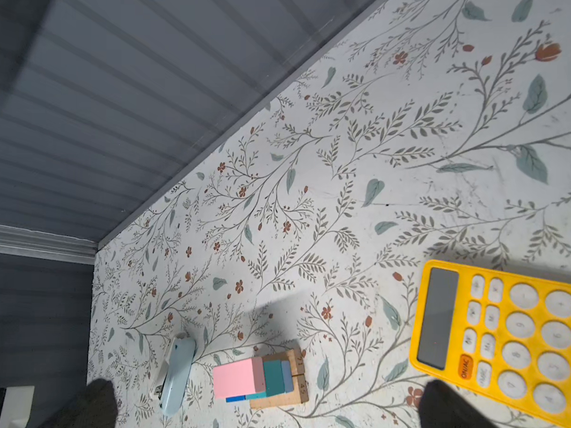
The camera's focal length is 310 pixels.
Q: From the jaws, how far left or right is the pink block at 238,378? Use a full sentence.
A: With respect to the gripper tips, the lateral displacement of the pink block at 238,378 is 27mm to the left.
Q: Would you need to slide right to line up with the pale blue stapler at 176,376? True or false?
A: False
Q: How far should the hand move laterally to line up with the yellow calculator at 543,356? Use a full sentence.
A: Lining my fingers up with the yellow calculator at 543,356 takes a sideways move of 187mm to the right.
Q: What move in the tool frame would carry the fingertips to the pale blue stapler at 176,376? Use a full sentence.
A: Using the gripper's own axes, the move from the fingertips to the pale blue stapler at 176,376 is 129mm to the left, 307mm down and 247mm forward.
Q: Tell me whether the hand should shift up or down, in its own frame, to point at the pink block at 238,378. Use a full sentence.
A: In gripper coordinates, the vertical direction toward the pink block at 238,378 is down.
